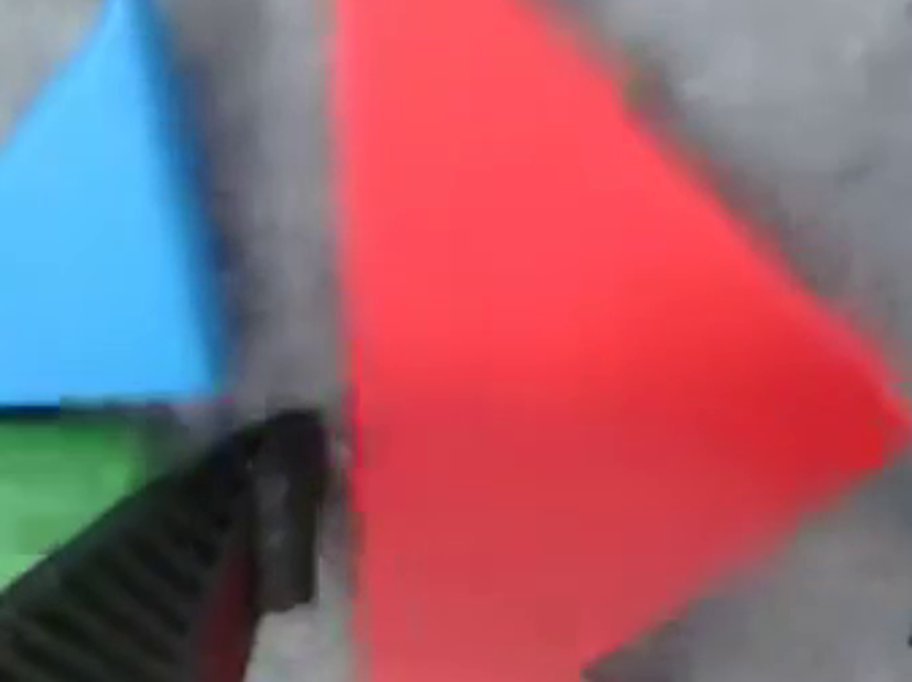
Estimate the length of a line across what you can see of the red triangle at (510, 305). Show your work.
Real size ≈ 3.7 cm
Endpoints: (345, 314), (810, 290)
Size in pixels = sqrt((810 - 345)^2 + (314 - 290)^2) = 466 px
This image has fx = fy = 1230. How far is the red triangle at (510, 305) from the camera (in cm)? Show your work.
Depth = focal length * real size / size in pixels = 1230 * 3.7 / 466 = 9.8 cm
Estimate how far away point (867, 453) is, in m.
0.104
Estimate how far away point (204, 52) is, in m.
0.099
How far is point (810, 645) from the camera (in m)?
0.126
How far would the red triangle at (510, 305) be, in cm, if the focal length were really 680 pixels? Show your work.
Depth = focal length * real size / size in pixels = 680 * 3.7 / 466 = 5.4 cm
